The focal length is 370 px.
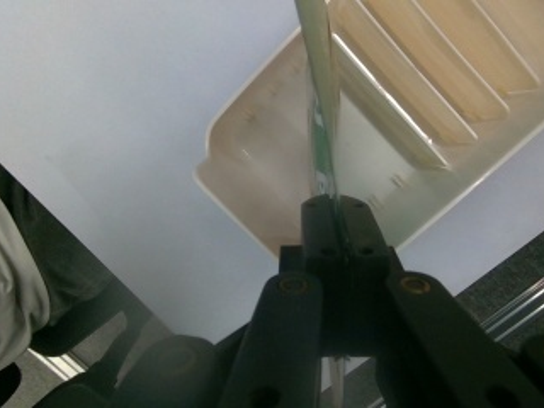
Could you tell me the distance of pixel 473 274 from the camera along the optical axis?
31.5 centimetres

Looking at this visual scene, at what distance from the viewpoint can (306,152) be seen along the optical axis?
30.3 centimetres

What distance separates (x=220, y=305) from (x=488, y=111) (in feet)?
0.903

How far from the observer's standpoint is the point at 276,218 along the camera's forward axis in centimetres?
30.3

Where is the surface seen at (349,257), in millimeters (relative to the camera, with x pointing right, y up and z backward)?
(18, -13, -86)

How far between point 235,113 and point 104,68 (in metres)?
0.120

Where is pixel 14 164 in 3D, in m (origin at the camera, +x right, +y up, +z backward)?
(-0.226, 0.035, -0.341)

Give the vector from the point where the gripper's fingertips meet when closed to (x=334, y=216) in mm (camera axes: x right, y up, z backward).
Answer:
(2, 2, -3)

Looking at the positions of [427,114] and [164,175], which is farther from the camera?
[164,175]

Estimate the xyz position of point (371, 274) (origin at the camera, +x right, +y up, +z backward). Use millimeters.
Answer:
(23, -16, -82)

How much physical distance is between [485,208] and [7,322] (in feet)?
1.793

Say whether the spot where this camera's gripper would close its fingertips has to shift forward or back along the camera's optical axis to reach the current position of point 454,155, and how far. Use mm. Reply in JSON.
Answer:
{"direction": "forward", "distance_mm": 142}

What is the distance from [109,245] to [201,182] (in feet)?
0.548

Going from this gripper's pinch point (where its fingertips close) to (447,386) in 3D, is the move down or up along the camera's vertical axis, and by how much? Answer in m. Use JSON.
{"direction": "down", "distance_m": 0.018}

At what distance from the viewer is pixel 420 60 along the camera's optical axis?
0.262 meters

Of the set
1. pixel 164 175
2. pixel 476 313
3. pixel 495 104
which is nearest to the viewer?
pixel 495 104

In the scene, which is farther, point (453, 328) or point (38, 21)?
point (38, 21)

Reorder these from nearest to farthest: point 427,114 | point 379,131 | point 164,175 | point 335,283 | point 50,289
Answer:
point 335,283 < point 427,114 < point 379,131 < point 164,175 < point 50,289

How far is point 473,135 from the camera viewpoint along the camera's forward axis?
24.0cm

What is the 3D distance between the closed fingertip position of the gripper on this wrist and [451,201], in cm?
13.6

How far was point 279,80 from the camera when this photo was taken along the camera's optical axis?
0.951 ft

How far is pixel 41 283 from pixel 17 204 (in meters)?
0.104

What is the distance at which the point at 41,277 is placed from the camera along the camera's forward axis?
19.43 inches

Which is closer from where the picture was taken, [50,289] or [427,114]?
[427,114]

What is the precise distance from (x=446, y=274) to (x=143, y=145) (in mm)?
286

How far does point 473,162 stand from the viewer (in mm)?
224

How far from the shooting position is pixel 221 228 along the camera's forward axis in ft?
1.085
